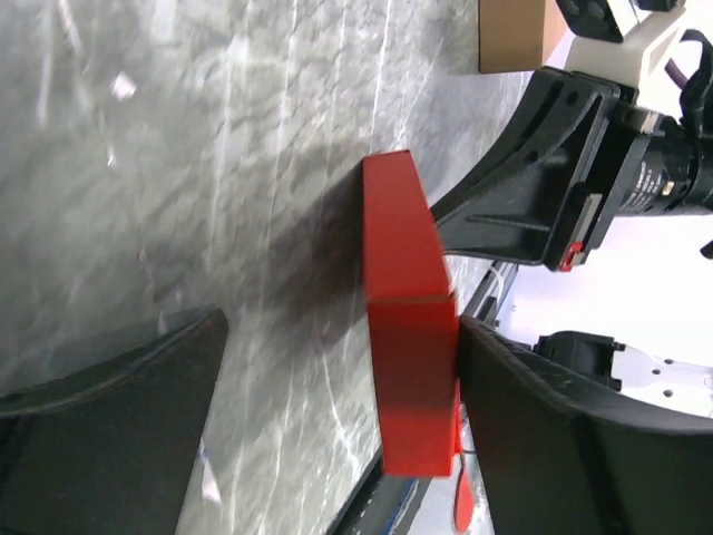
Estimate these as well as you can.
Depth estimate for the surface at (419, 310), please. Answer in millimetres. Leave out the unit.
124
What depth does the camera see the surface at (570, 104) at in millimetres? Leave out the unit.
219
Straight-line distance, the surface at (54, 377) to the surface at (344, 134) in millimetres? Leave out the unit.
153
